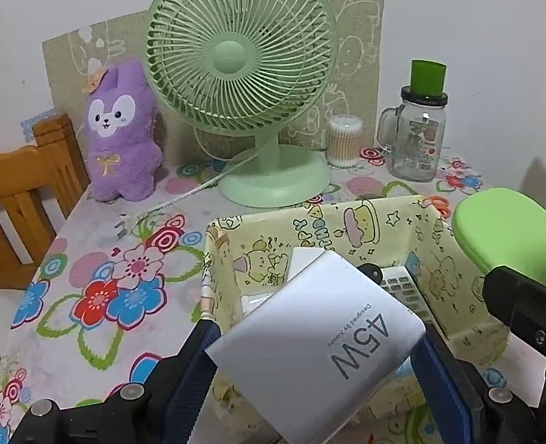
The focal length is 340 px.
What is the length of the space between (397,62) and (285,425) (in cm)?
60.1

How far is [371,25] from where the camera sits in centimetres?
48.3

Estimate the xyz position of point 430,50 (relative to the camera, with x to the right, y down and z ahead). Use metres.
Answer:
(0.278, -0.320, 0.509)

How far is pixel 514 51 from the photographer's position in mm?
496

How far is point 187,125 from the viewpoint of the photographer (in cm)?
56.4

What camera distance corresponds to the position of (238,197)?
1.557ft

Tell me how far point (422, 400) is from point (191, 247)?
305mm

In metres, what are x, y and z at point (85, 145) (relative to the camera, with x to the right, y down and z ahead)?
(-0.359, -0.146, 0.555)

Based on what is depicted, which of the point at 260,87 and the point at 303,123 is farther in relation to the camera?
the point at 303,123

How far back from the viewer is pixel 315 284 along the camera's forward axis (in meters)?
0.107

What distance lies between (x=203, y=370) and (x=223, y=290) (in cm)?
14.9

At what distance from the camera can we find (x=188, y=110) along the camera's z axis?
368 millimetres

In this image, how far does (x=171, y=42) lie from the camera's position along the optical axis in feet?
1.020

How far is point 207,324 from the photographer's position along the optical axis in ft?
0.362

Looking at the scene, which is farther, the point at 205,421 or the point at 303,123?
the point at 303,123

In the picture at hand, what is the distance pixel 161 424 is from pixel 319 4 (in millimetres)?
351
